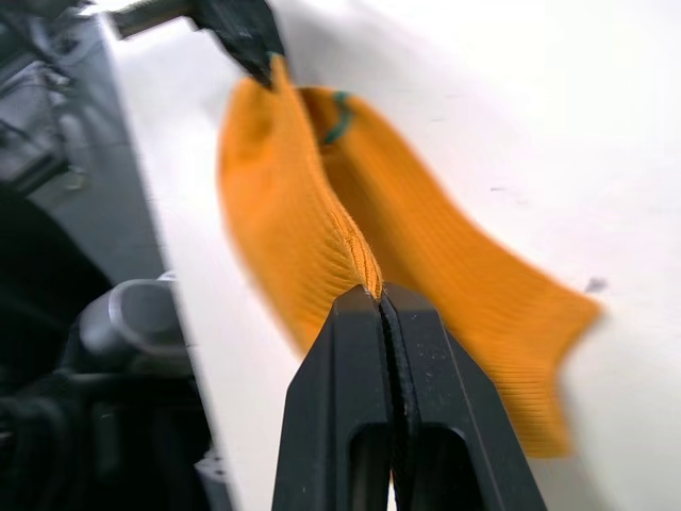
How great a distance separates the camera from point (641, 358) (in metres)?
0.137

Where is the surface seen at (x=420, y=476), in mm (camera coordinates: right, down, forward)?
(12, 33, 61)

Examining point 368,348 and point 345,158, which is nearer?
point 368,348

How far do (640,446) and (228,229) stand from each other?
18.6 centimetres

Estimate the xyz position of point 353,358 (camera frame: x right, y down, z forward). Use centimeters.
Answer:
(0.2, 1.6, 6.5)

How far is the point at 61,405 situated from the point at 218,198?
0.202 m

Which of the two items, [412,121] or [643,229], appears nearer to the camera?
[643,229]

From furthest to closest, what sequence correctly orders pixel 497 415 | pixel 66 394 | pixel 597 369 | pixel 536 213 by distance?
pixel 66 394 > pixel 536 213 > pixel 597 369 > pixel 497 415

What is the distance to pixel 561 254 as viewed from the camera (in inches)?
6.35

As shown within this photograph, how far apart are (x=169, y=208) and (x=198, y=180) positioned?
0.081ft

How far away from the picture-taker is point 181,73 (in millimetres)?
325

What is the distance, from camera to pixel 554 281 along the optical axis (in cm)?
15.4

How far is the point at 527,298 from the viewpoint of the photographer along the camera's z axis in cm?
15.5

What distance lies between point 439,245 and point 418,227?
0.013 metres

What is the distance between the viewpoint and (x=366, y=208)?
19.7 centimetres

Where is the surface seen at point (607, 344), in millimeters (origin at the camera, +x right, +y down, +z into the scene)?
(92, 31, 142)

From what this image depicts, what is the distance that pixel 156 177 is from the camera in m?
0.276

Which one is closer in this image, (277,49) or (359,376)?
(359,376)

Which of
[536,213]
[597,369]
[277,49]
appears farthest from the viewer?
[277,49]

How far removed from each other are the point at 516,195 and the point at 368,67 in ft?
0.417

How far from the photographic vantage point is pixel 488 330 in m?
0.155

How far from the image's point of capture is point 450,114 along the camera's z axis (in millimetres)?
212

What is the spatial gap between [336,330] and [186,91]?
0.299 m
